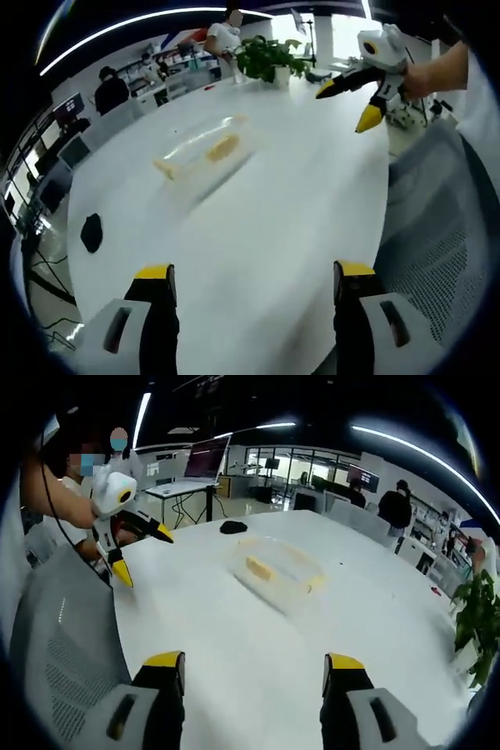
By my estimate, the potted plant near x=269, y=56 is 57.6 cm from the camera.
By my estimate, the white table near x=274, y=234 is 21.0 cm from the camera.
By my estimate, the point at x=159, y=199 is 27.8 cm from the camera.
By my estimate, the point at x=312, y=100 is 55.2 cm from the camera.
By my estimate, the point at x=141, y=277 is 7.2 cm from the camera.
